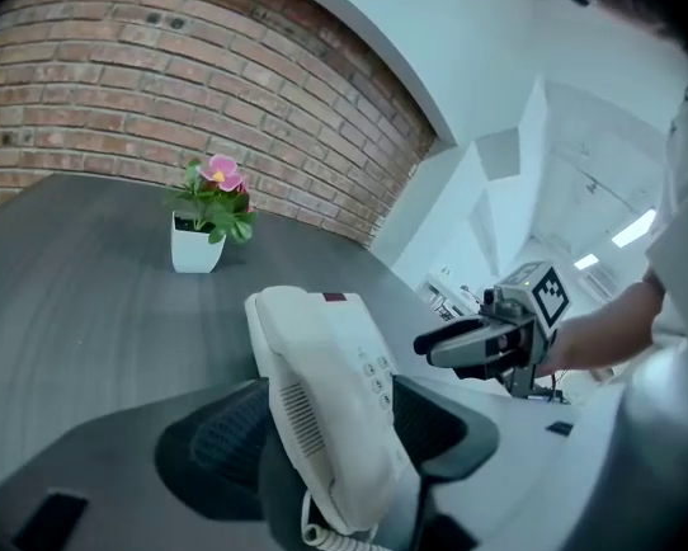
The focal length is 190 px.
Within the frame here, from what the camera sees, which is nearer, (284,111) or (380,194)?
(284,111)

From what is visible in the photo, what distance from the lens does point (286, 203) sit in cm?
65.5

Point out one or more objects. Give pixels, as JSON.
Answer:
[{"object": "phone", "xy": [328, 391]}]

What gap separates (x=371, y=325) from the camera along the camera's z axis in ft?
0.783

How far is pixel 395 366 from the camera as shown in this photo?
21.8 cm

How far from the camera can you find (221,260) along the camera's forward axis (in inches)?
11.17

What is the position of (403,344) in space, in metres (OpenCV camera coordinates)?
(0.123, 0.141, 0.372)

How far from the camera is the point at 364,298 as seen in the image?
453 mm

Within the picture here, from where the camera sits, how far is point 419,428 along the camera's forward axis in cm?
6.1

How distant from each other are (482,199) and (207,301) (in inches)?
67.46

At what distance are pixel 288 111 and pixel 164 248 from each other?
0.529 m

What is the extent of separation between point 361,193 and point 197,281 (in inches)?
29.59

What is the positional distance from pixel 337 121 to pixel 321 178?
0.210 metres

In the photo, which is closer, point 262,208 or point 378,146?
point 262,208

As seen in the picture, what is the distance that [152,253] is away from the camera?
205 mm

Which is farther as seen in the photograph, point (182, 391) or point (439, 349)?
point (439, 349)

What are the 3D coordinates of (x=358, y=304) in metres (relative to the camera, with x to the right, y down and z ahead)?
(0.020, 0.038, 0.254)

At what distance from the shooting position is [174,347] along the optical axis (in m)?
0.139
